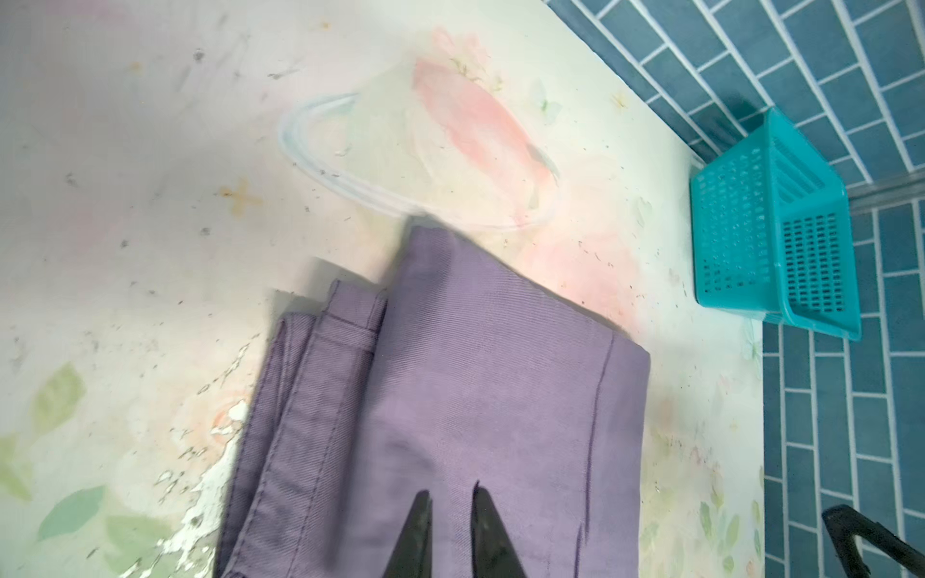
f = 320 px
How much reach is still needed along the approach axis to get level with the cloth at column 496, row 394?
12.5 centimetres ahead.
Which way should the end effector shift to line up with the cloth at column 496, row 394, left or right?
That's right.
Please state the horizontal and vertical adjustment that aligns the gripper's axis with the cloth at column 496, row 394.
Shift 3.1 centimetres to the right and 8.0 centimetres down.
